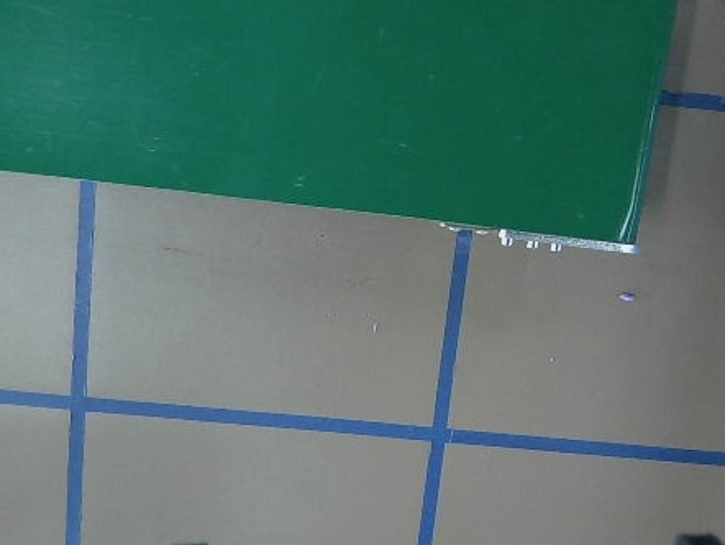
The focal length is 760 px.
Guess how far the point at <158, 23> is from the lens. ~0.409 meters.
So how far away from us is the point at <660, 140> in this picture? ~0.486 meters.
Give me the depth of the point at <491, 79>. ~0.412 meters.
